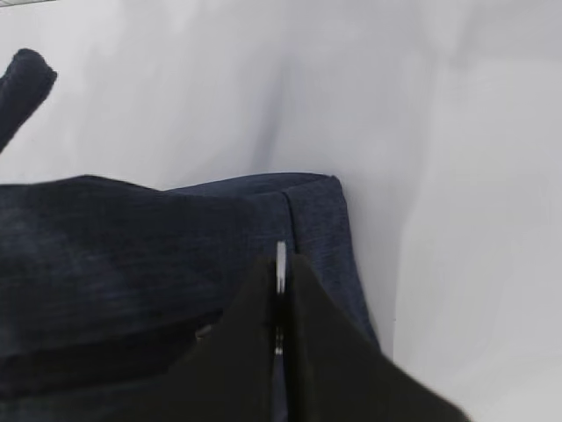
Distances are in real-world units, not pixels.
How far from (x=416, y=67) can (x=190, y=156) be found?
19.1 centimetres

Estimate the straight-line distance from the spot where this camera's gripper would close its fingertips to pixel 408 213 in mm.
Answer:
143

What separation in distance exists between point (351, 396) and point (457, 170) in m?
0.19

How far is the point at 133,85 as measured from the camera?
0.41m

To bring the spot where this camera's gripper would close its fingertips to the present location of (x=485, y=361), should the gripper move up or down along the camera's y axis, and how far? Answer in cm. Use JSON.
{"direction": "down", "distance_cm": 5.6}

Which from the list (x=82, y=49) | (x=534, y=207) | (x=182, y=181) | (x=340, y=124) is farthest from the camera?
(x=82, y=49)

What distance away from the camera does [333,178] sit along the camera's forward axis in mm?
268

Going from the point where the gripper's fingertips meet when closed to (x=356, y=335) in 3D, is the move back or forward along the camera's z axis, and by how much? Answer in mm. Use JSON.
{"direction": "back", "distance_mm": 41}

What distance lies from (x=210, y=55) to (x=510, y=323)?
0.930ft

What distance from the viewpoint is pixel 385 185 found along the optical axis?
25.3 cm

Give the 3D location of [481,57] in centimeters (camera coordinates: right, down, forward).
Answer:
(10.5, -7.3, 23.1)

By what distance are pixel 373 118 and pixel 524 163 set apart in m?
0.09

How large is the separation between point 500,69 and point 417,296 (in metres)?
0.13

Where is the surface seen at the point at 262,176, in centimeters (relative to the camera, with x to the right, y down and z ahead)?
(-1.5, -1.3, 29.9)

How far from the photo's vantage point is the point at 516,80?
0.720ft

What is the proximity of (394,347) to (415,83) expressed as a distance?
14.9 centimetres

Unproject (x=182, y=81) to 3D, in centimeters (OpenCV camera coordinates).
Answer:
(-8.7, -9.8, 37.2)

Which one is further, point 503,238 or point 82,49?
point 82,49

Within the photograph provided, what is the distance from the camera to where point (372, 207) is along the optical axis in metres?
0.26

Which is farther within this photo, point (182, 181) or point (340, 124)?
point (182, 181)

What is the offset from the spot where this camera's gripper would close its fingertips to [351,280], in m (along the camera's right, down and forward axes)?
(0.041, 0.025, 0.131)

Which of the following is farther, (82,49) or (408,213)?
(82,49)

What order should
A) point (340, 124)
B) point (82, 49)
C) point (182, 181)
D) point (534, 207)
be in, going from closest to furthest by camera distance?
point (534, 207), point (340, 124), point (182, 181), point (82, 49)

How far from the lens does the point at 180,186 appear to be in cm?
35.8

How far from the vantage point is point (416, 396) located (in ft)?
0.20

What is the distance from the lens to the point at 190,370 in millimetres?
68

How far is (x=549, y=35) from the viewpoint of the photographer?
0.21 m
